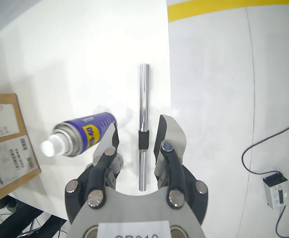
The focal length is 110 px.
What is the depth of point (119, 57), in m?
0.174
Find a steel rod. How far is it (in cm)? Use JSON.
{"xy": [144, 108], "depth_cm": 17.1}
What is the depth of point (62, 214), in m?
0.327
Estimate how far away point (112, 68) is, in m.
0.181
